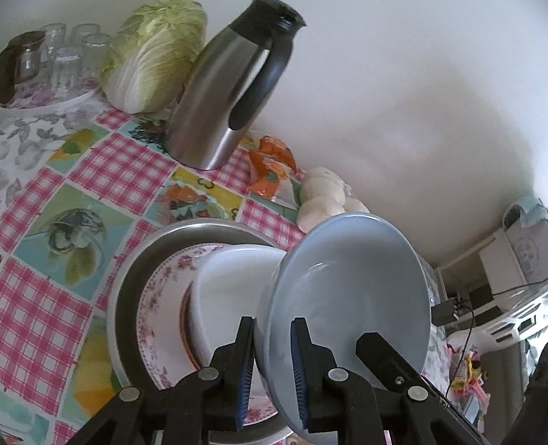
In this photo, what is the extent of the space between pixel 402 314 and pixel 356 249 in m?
0.053

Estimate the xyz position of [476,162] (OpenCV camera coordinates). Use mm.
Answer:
(511, -171, 502)

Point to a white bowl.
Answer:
(234, 288)

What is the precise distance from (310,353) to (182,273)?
186mm

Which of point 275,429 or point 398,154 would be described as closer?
point 275,429

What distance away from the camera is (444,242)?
2.319ft

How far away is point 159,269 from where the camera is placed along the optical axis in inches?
8.38

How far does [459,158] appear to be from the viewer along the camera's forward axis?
511 mm

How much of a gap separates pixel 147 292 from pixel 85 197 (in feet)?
0.552

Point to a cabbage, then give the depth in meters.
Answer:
(152,54), 0.278 meters

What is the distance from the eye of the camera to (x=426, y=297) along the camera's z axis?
0.134 m

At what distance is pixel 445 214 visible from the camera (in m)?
0.634

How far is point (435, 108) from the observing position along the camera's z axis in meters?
0.445

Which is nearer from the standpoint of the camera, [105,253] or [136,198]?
[105,253]

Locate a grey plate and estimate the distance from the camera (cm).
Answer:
[131,288], 19.0 cm

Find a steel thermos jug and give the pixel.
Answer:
(224, 97)

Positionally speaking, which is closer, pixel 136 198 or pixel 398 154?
pixel 136 198

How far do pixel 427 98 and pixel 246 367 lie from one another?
22.87 inches

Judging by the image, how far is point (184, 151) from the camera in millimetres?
370

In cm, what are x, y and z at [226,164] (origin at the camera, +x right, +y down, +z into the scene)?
(-8.2, -10.1, 44.0)

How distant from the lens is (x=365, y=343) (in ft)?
0.443

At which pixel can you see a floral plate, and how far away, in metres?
(159, 313), 0.209 metres
